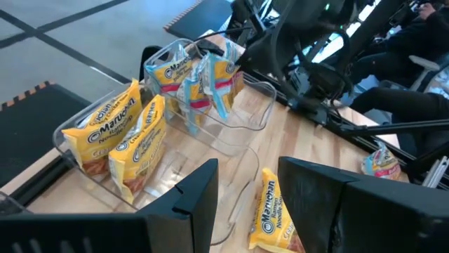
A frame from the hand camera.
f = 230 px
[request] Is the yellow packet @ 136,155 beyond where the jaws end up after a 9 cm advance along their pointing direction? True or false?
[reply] true
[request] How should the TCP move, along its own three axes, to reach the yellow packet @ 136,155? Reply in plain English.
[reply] Shift 13.2 cm to the left, 8.2 cm down and 17.6 cm forward.
